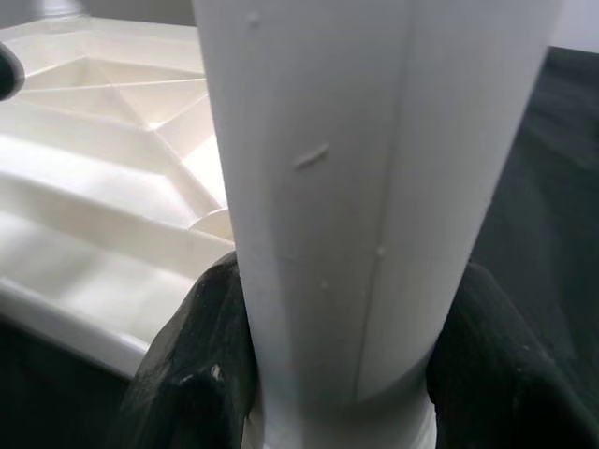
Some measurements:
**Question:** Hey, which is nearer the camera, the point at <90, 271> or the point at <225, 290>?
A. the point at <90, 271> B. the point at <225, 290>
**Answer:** B

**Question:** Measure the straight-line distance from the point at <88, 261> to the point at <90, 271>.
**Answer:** 0.008 m

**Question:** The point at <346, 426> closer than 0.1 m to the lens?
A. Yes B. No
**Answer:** A

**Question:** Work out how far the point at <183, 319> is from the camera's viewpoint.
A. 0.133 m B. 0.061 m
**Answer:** B

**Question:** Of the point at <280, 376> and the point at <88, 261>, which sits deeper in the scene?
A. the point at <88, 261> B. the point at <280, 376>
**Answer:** A

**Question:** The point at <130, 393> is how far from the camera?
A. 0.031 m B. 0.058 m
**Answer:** B

